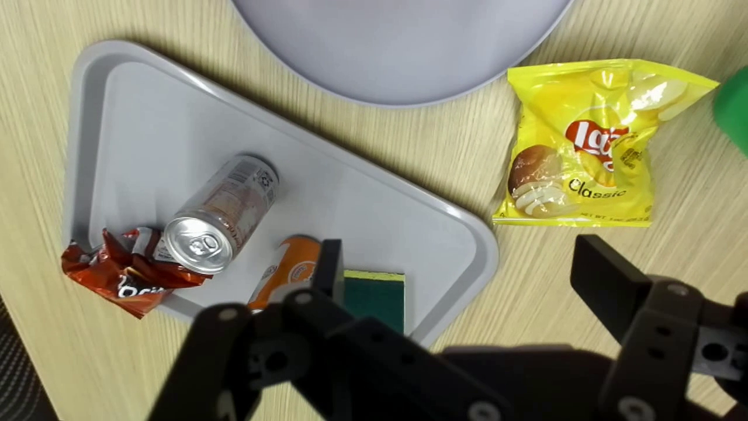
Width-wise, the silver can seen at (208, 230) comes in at 51 millimeters.
